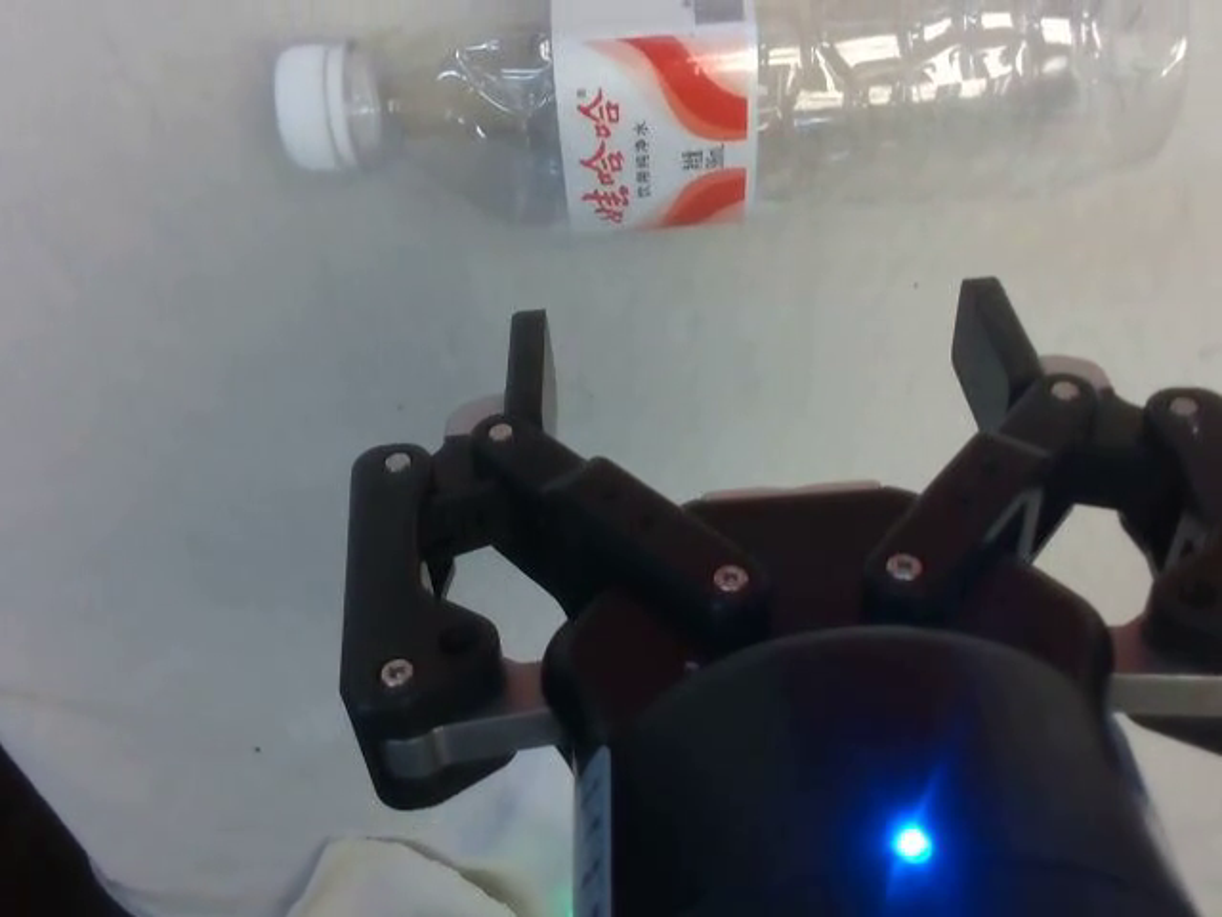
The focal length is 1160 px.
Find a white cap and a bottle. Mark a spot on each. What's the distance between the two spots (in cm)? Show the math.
White cap: pixel (312, 96), depth ≈ 29.5 cm
Bottle: pixel (638, 113), depth ≈ 28.0 cm
Gap across the image ≈ 8.3 cm
Depth gap = 29.5 − 28.0 = 1.5 cm
Straight-line distance = √(gap across the image² + depth gap²) = √(8.3² + 1.5²) = 8.4 cm
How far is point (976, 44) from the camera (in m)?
0.278
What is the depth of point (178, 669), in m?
0.528
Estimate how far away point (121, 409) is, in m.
0.421
